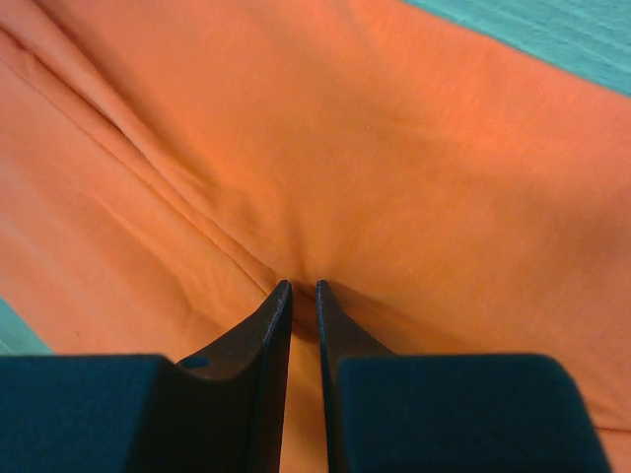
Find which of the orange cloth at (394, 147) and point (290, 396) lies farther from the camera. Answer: It would be point (290, 396).
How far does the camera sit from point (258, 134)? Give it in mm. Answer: 148 millimetres, roughly.
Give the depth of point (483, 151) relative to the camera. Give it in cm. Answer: The camera is 12.8 centimetres from point (483, 151).
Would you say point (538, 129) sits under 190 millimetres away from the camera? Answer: yes
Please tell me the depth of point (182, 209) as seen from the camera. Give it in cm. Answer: Its depth is about 16.3 centimetres.
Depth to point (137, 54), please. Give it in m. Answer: Roughly 0.167 metres from the viewpoint.
